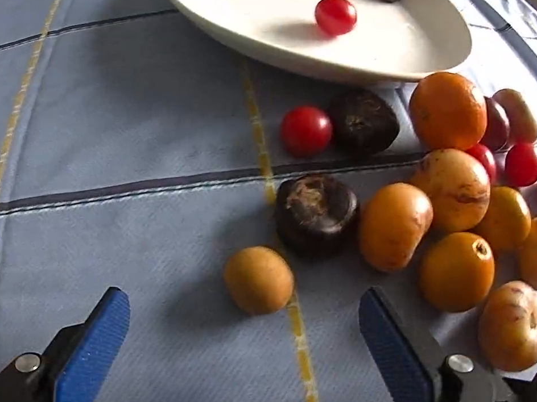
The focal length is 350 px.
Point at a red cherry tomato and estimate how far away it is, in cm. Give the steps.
Location: (304, 129)
Edge pixels: (280, 131), (331, 131)
Apparent size = 331 - 280 = 51 px
Real size: about 2.7 cm
Depth = focal length * real size / apparent size = 350 * 2.7 / 51 = 18.5 cm
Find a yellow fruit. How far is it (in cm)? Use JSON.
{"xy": [458, 267], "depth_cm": 12.9}
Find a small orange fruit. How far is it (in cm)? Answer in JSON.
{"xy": [446, 103], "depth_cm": 15.2}
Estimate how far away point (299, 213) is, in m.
0.149
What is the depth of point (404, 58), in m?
0.228
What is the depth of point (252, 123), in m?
0.198
